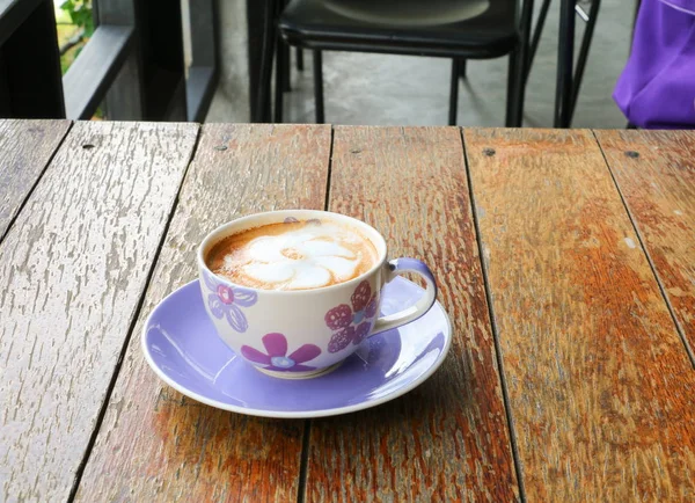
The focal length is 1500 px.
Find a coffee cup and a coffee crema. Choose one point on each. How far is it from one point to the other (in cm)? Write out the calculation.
Coffee cup: pixel (308, 310), depth ≈ 69.9 cm
Coffee crema: pixel (293, 255), depth ≈ 74.4 cm
Gap in the image plane ≈ 2.7 cm
Depth gap = 74.4 - 69.9 = 4.5 cm
Straight-line distance = √(gap in the image plane² + depth gap²) = √(2.7² + 4.5²) = 5.2 cm
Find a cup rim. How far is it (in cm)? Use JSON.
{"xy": [291, 213], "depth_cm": 78.0}
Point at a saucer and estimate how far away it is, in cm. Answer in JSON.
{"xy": [286, 398], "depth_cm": 71.9}
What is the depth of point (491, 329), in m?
0.797
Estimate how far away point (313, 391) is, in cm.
72.6
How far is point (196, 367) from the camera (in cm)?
74.1
